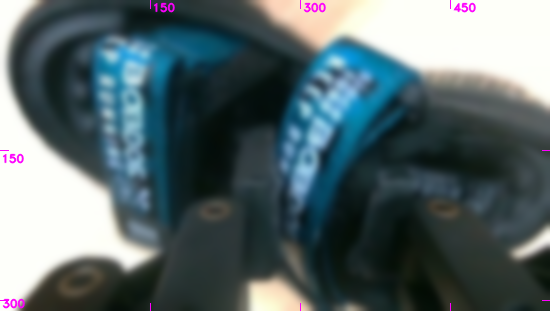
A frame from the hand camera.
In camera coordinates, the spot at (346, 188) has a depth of 9 centimeters.
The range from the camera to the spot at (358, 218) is 9 centimeters.
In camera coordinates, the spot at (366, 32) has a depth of 17 centimeters.
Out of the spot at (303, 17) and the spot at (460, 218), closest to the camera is the spot at (460, 218).
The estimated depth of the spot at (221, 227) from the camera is 7 centimeters.
